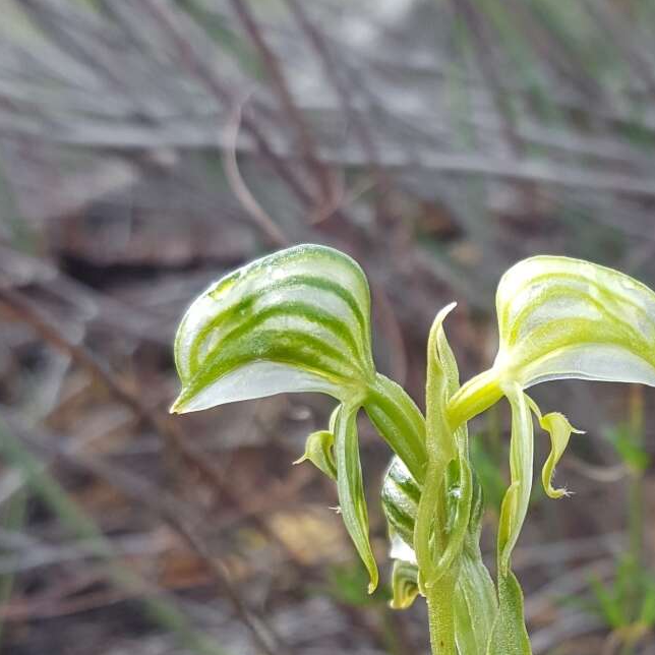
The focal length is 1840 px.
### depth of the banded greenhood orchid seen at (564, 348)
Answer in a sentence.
In this image, the depth of the banded greenhood orchid seen at (564, 348) is roughly 5.2in.

